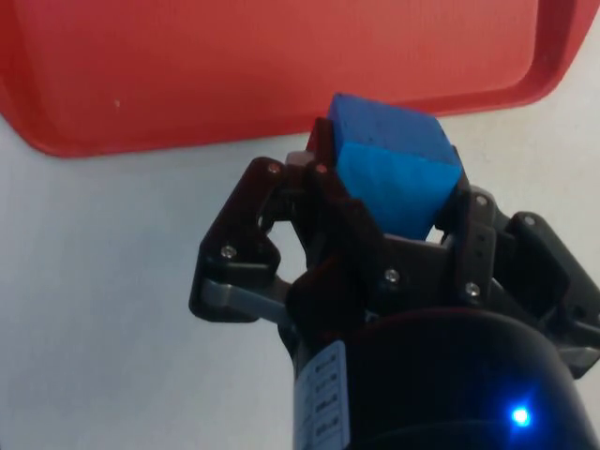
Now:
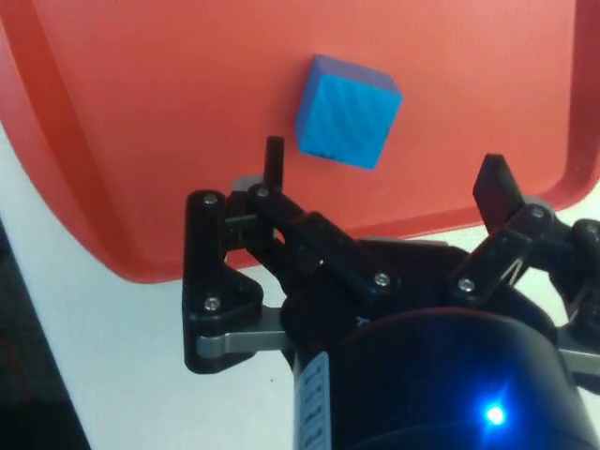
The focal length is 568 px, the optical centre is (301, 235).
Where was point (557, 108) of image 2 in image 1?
out of view
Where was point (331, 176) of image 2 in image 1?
[286, 43]
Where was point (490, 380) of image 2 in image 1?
on the gripper
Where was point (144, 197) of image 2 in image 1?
[68, 47]
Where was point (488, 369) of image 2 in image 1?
on the gripper
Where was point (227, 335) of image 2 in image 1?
moved
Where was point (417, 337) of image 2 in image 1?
on the gripper
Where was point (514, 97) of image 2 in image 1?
out of view
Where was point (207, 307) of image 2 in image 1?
moved
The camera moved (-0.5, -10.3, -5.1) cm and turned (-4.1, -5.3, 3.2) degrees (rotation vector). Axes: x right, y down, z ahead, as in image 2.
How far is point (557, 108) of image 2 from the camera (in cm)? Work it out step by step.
In image 1: out of view, so can't triangulate
Depth ≈ 37.6 cm
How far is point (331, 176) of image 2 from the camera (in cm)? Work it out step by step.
In image 1: (286, 43)
Lens distortion: small
With the camera's turn undone = (286, 43) rotated by (4.1, 5.3, -3.2) degrees = (327, -4)
Parallax in y = -4 − 176 = -180 px
Pixels from centre = -4 − 235 = -239 px
Depth = (focal length × move down − pixels from centre × move ahead) / parallax = (568 × (-10.3) − (-239) × (-5.1)) / (-180) = (-5850.4 − 1218.9) / (-180) = -7069.3 / (-180) = 39.3 cm
